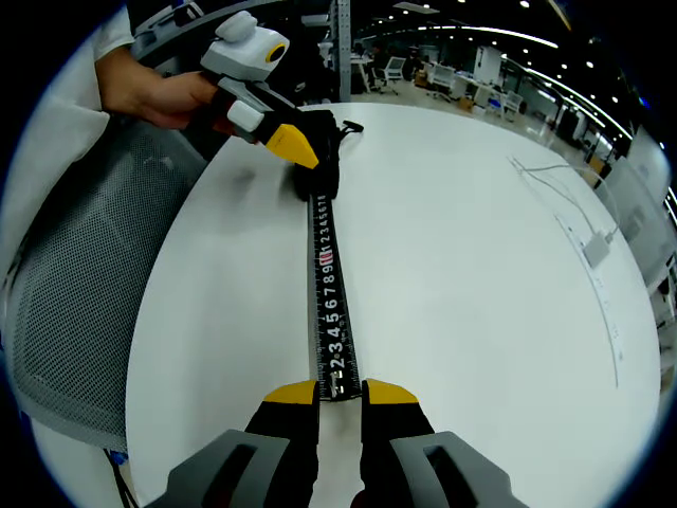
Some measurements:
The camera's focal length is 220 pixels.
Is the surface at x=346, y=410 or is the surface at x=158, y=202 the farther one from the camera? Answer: The surface at x=158, y=202
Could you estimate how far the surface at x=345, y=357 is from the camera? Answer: Approx. 12.7 centimeters
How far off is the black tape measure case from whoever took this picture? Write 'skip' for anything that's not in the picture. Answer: Approx. 20.7 centimeters
